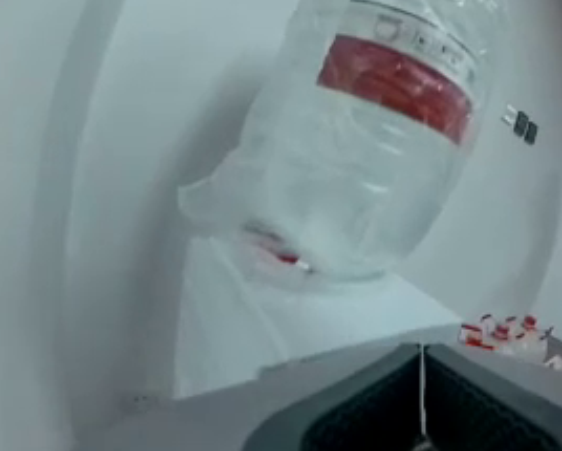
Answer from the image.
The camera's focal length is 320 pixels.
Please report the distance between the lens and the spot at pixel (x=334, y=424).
0.07 m
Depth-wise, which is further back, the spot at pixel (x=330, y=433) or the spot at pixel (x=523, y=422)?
the spot at pixel (x=330, y=433)
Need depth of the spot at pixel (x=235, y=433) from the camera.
0.07 m
